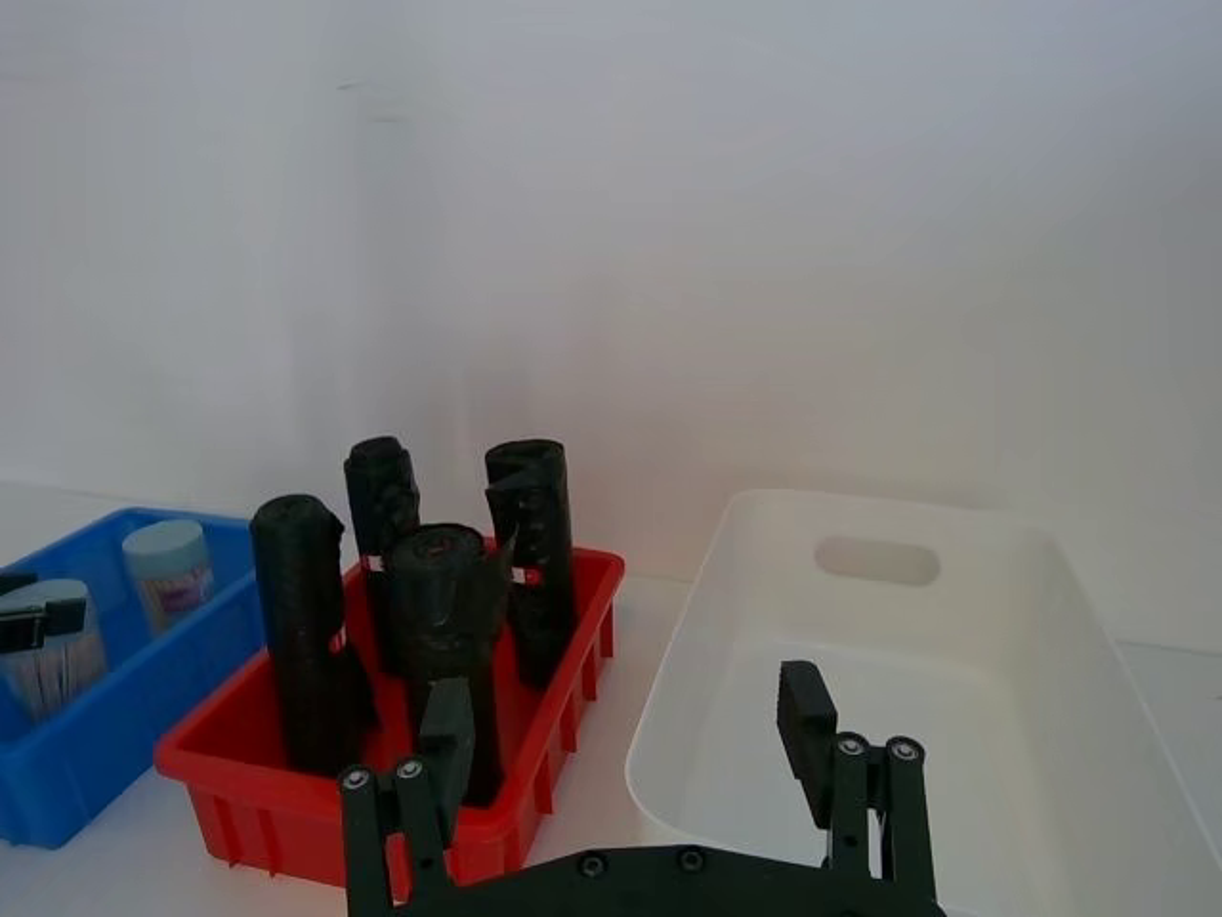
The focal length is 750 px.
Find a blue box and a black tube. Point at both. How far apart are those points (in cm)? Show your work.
Blue box: at (65, 765), depth ~ 37.2 cm
Black tube: at (325, 692), depth ~ 39.3 cm
Offset in the image plane ~ 12.6 cm
Depth offset = 39.3 - 37.2 = 2.1 cm
Distance = sqrt(offset in the image plane**2 + depth offset**2) = sqrt(12.6**2 + 2.1**2) = 12.8 cm
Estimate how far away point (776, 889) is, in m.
0.100
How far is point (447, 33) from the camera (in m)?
0.509
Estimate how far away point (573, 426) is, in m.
0.598
